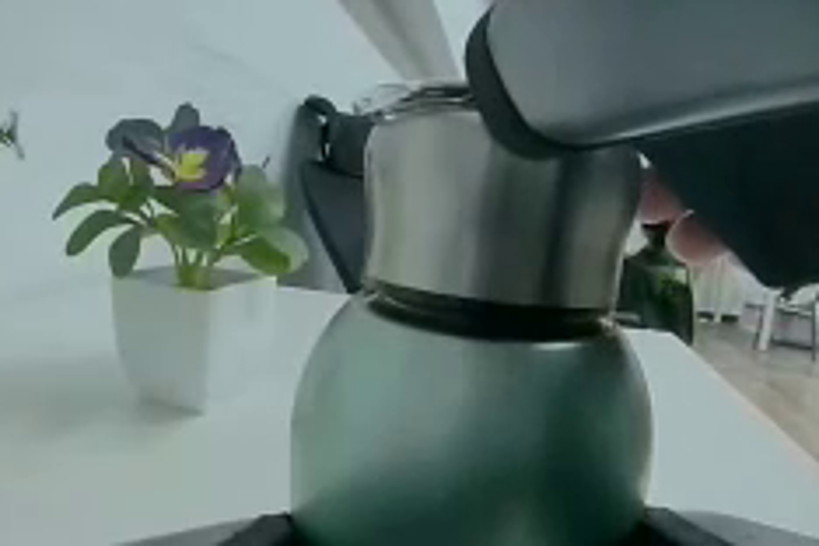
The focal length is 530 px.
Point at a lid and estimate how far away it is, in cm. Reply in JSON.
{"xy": [474, 218], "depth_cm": 7.5}
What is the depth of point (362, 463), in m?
0.075
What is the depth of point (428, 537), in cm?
7.2
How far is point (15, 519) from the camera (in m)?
0.147
